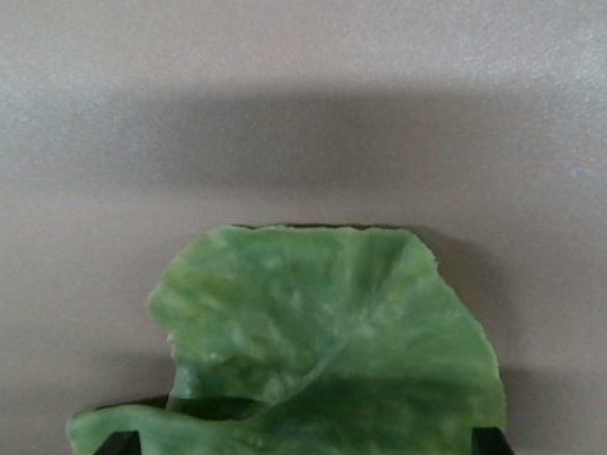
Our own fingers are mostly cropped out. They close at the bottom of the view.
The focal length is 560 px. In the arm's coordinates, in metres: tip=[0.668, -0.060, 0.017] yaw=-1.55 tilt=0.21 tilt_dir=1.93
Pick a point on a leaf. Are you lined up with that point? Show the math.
Leaf: at (336, 378)
Where the gripper would land: (321, 407)
Offset right in the image ≈ 0.004 m
Offset up in the image ≈ 0.009 m
Image right, in the arm's axes = (cos(yaw), sin(yaw)) = (cos(-1.55), sin(-1.55)) = (0.021, -1.000)
Image up, in the arm's axes = (-sin(yaw), cos(yaw)) = (1.000, 0.021)
Move = offset right × image right + offset up × image up = 0.004 × (0.021, -1.000) + 0.009 × (1.000, 0.021) = (0.009, -0.004) m
Target = tip + move = (0.668, -0.060) + (0.009, -0.004) = (0.677, -0.064) m
Length of the move = √(0.009² + (-0.004)²) = 0.010 m
Lined up (within 0.02 m)? 0.010 < 0.02, so yes
